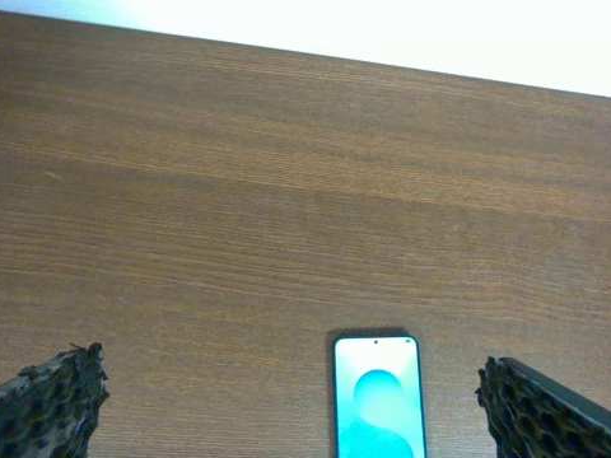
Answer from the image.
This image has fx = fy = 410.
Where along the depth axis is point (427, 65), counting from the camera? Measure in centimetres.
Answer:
43.6 cm
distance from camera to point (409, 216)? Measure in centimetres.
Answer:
40.0 cm
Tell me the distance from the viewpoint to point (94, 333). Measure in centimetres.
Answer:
34.1 cm
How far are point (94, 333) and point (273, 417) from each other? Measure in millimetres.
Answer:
164 mm
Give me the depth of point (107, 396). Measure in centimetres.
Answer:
33.0 cm
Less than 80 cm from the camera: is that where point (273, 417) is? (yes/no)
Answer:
yes
